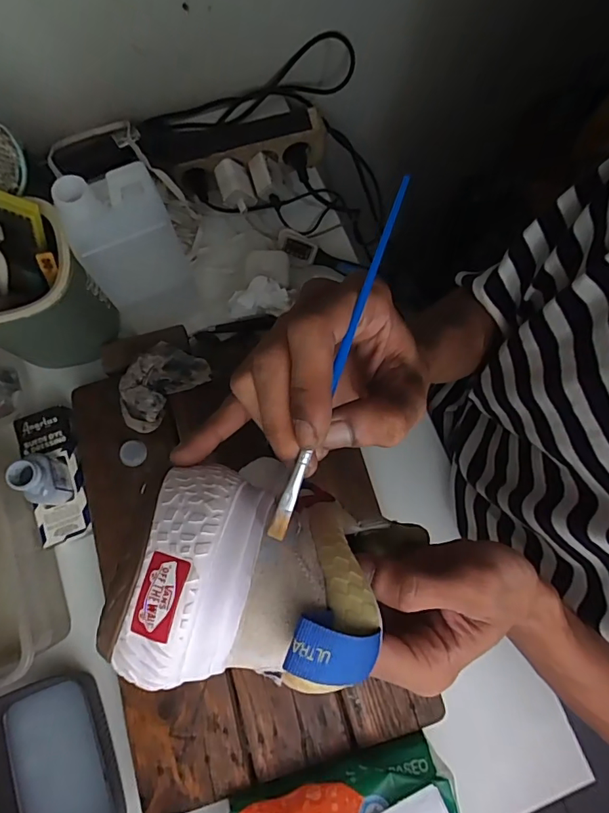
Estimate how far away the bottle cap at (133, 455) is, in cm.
48.2
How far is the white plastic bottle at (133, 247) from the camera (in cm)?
46.3
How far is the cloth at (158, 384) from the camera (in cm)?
48.3
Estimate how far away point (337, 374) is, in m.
0.199
